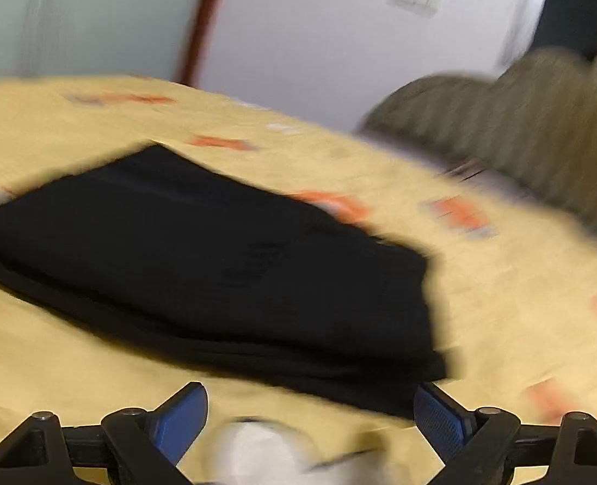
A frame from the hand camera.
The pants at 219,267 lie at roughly 0.7 ft from the camera.
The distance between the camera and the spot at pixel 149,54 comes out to 4.5 ft.
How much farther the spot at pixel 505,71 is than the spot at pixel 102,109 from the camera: 2.1 ft.
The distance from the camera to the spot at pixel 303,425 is 0.5 ft.
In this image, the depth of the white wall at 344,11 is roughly 4.5 ft.
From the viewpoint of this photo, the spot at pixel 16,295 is 0.6 ft away.
